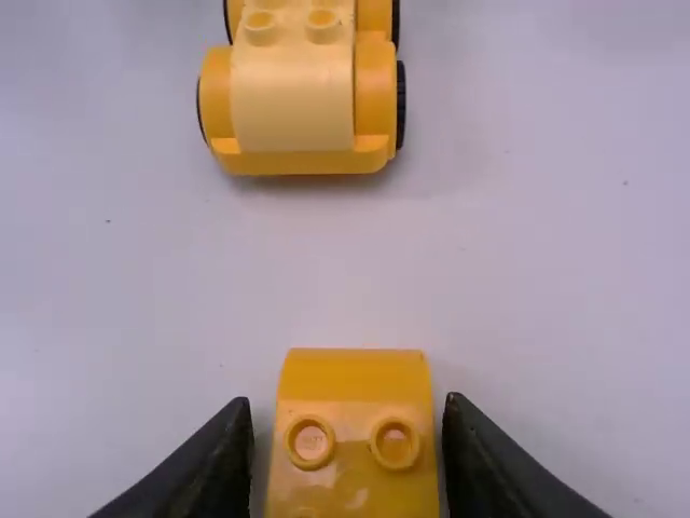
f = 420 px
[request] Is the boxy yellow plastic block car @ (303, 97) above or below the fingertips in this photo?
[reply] The boxy yellow plastic block car @ (303, 97) appears above the fingertips in the photo.
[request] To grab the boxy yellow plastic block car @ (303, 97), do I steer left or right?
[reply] The boxy yellow plastic block car @ (303, 97)? left.
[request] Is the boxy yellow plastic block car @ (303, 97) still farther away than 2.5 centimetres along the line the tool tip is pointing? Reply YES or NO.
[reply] YES
